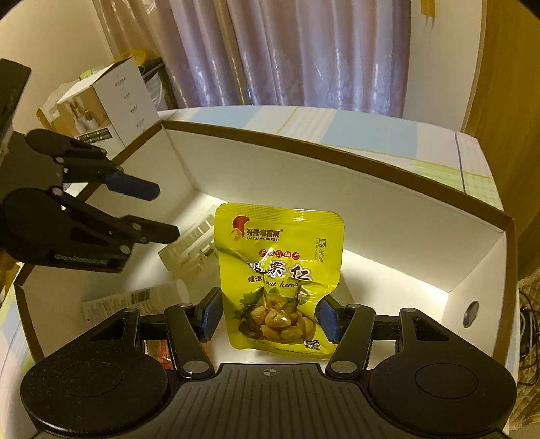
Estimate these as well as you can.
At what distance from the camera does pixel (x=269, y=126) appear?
16.0 inches.
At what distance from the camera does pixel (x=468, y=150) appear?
11.9 inches.
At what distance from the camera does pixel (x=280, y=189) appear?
8.9 inches.
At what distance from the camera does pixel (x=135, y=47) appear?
45.9 inches.
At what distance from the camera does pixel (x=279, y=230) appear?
5.6 inches.
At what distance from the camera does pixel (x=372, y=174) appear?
6.1 inches.
